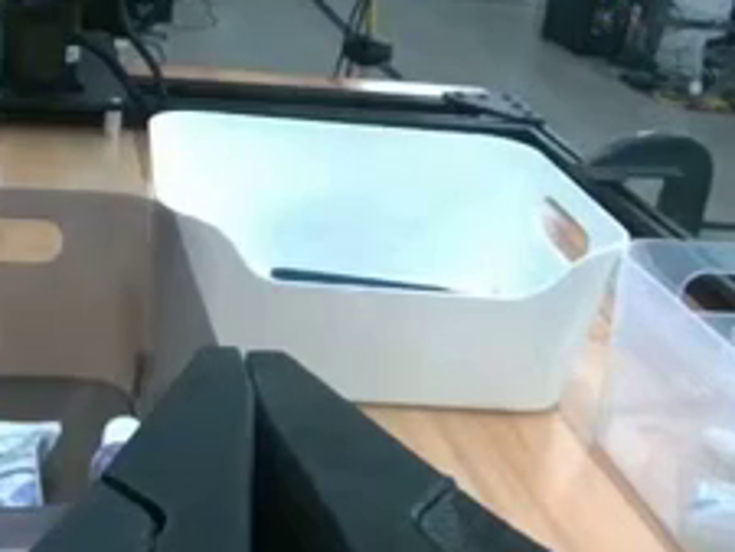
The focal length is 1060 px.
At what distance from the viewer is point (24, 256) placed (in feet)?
1.329

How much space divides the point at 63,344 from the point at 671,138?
46.9 centimetres

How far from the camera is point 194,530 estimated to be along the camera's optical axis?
0.068 metres

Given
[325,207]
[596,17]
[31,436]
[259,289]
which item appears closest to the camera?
[31,436]

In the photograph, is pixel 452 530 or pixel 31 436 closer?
pixel 452 530

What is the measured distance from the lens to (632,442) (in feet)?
1.475

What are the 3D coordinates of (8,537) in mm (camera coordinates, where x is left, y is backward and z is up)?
(80, -231, -59)

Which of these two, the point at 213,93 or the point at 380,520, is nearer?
the point at 380,520

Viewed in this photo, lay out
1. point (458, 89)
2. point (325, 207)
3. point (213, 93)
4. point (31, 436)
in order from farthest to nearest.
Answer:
1. point (458, 89)
2. point (213, 93)
3. point (325, 207)
4. point (31, 436)

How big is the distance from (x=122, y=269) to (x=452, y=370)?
14.3 centimetres

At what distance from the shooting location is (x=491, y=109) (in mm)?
847

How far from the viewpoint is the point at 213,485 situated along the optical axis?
74 millimetres

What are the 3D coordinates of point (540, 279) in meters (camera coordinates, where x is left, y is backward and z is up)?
(-0.079, -0.533, -0.001)

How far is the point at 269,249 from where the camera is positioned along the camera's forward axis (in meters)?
0.551

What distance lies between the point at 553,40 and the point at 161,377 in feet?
17.150

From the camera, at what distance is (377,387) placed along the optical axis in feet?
1.482

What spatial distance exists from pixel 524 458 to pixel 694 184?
0.366 m

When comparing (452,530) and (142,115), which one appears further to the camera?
(142,115)

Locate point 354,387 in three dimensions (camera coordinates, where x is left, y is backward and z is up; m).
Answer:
(0.008, -0.449, -0.045)

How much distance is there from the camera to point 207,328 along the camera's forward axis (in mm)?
384

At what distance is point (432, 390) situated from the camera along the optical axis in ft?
1.503

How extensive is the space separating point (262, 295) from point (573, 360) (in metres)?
0.135

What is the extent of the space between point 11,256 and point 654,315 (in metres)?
0.250
